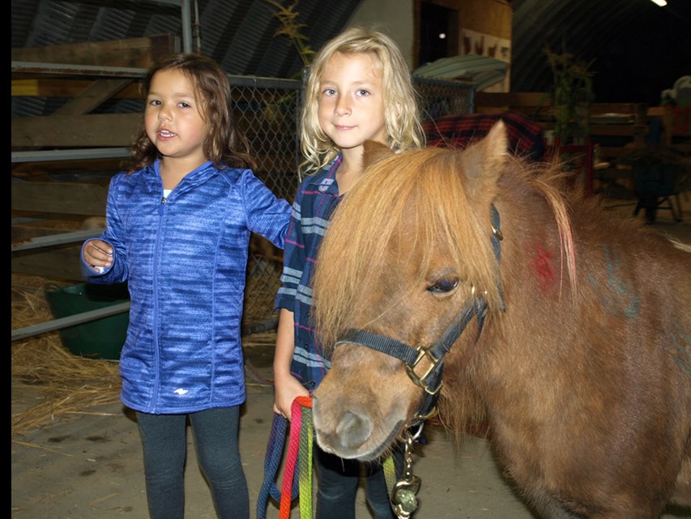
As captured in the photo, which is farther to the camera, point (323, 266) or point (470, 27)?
point (470, 27)

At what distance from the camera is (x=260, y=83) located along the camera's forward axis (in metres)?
4.39

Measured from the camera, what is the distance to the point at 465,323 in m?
1.62

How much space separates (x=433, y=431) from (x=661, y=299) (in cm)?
211

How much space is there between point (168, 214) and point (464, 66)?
6386 millimetres

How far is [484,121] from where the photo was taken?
4900mm

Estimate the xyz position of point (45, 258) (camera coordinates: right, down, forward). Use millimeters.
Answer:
(-2588, -10, 5522)

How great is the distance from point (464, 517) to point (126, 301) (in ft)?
9.75

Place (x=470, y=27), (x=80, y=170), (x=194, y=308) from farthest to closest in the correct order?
(x=470, y=27)
(x=80, y=170)
(x=194, y=308)

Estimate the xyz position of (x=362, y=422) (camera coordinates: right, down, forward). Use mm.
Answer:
(40, 380, 1483)

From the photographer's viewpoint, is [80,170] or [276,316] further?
[80,170]

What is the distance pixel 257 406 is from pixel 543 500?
2.59 meters

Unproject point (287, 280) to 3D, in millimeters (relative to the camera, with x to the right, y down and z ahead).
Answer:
(-192, 71, 2095)

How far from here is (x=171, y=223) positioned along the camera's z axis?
7.30 feet

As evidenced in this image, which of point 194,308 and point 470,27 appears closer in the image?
point 194,308

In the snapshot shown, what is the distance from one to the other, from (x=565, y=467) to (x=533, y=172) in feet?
2.90

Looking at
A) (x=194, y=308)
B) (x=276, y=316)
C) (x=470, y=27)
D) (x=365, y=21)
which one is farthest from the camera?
(x=470, y=27)

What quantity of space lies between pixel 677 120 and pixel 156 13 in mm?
11884

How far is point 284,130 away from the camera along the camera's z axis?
627cm

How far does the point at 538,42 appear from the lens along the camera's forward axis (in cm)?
1506

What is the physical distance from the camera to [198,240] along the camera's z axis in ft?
7.32

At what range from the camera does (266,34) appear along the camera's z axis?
825 centimetres

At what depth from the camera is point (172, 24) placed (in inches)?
282
